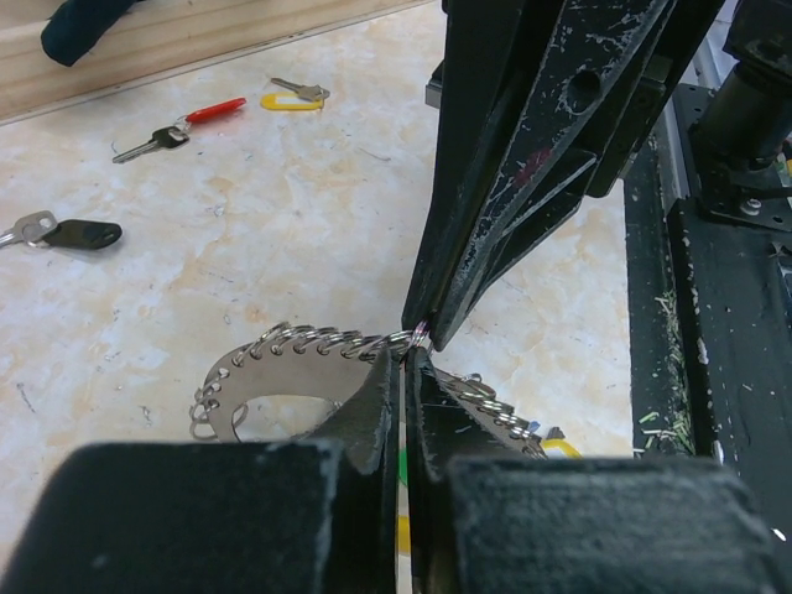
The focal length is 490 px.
> Pushing it away from the image centre, which direction does the yellow handle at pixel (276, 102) go: right or left?
left
> In photo terms, if a rope tied to the small key at pixel (171, 136) is pulled rightwards, does the small key at pixel (171, 136) move toward the centre or away from the centre?
toward the centre
